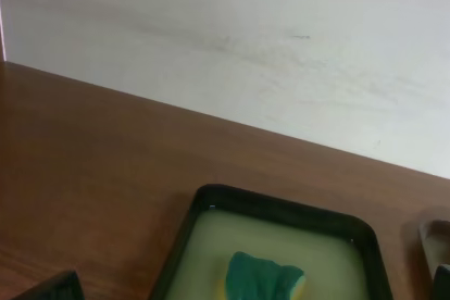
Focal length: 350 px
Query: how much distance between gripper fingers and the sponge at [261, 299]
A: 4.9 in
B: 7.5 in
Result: B
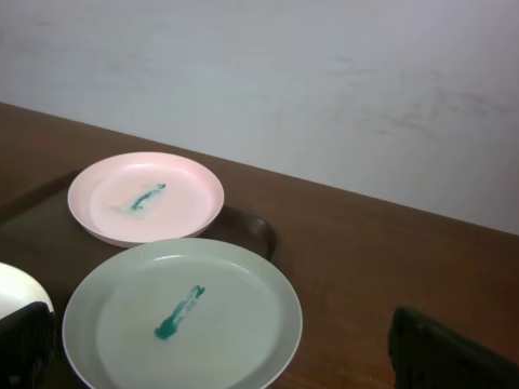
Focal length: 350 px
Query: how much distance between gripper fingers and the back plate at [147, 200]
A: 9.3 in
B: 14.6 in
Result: B
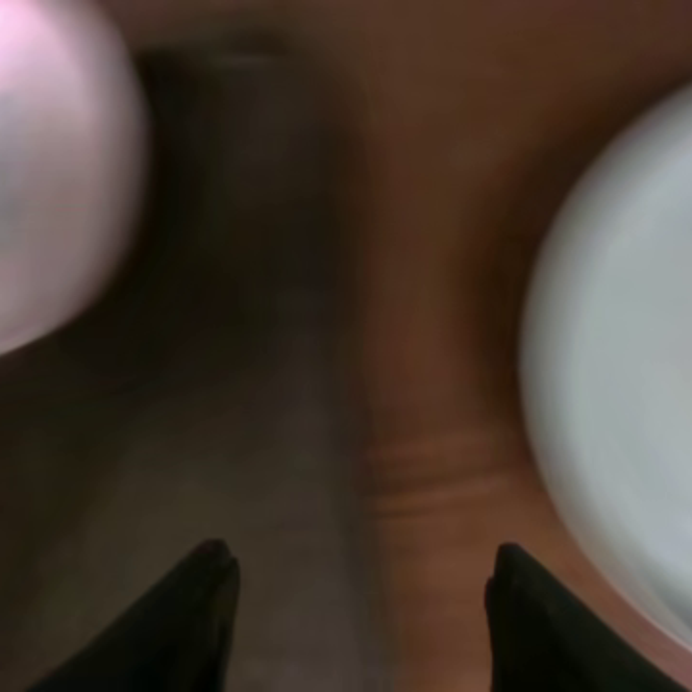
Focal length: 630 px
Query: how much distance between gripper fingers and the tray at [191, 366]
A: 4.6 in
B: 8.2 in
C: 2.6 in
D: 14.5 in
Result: B
